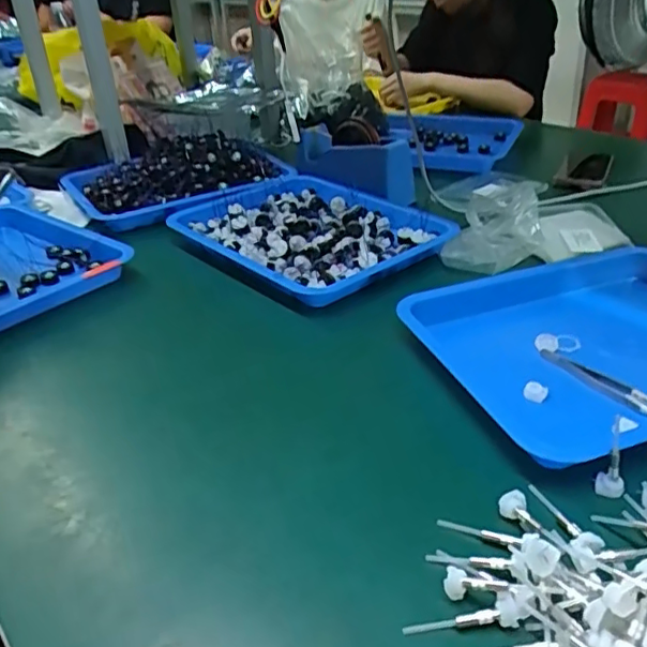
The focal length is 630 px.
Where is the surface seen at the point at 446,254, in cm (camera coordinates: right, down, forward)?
(14.9, -8.4, 76.4)

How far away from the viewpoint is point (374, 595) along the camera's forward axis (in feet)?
1.30

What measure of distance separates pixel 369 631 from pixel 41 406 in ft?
1.19

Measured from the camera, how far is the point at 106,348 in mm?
642

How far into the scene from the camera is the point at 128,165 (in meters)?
1.00

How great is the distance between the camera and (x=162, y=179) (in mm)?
969

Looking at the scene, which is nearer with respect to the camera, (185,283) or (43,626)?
(43,626)

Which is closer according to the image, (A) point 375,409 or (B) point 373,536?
(B) point 373,536

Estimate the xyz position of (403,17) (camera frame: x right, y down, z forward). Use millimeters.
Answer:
(219, -840, 1734)

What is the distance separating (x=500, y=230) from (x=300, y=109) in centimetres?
59.0

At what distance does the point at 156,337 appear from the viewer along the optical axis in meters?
0.66

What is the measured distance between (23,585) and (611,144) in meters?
1.42

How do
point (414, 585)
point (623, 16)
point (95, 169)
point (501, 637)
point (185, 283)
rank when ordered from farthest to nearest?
point (623, 16) → point (95, 169) → point (185, 283) → point (414, 585) → point (501, 637)

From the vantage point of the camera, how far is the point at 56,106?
123.9 cm

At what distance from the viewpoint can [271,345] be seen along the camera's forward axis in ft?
2.08

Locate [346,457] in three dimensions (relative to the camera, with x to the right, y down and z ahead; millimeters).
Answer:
(18, 106, 498)

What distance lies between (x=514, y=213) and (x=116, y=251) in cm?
48.0

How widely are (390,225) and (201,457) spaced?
1.455 ft

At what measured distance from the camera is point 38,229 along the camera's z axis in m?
0.88

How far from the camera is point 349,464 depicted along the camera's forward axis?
49.2cm

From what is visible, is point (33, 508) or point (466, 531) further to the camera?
point (33, 508)

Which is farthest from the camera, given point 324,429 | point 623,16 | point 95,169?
point 623,16

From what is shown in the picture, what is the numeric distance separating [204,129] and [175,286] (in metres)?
0.42
